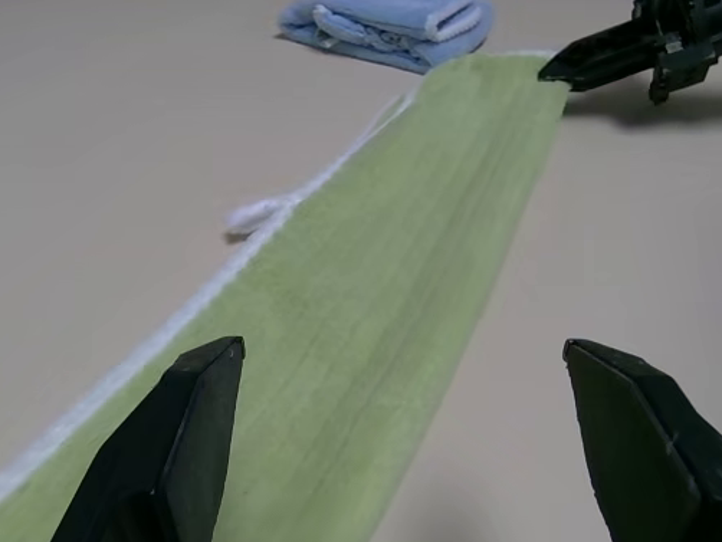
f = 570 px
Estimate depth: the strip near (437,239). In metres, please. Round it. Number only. 0.25
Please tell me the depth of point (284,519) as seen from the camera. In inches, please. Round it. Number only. 6
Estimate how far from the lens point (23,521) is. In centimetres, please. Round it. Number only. 15
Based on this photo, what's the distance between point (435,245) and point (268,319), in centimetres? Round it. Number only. 8
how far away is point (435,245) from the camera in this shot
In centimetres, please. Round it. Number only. 25
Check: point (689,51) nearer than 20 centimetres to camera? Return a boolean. False
